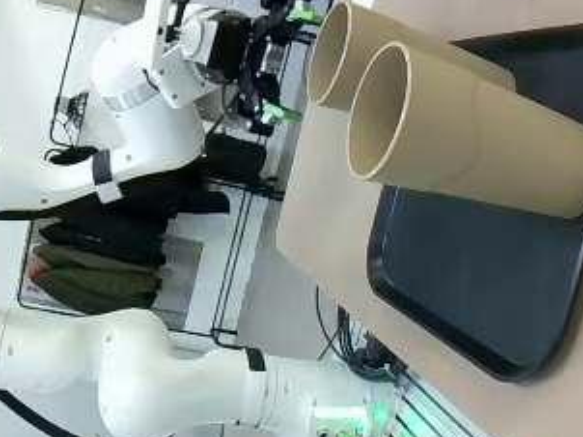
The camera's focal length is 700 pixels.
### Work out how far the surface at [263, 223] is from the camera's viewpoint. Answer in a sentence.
Relative to the camera, the surface at [263, 223] sits at a depth of 438.3 centimeters.

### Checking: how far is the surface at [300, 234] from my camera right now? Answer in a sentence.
The range from the camera to the surface at [300, 234] is 103.0 centimeters.

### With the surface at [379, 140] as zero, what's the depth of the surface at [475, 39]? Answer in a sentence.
In this image, the surface at [475, 39] is behind the surface at [379, 140] by roughly 16.5 centimeters.

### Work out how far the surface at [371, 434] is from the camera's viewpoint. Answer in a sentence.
From the lens, the surface at [371, 434] is about 94.4 centimeters away.

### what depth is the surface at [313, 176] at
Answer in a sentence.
The range from the camera to the surface at [313, 176] is 103.6 centimeters.

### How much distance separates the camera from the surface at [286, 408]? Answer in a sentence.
The camera is separated from the surface at [286, 408] by 95.5 centimeters.

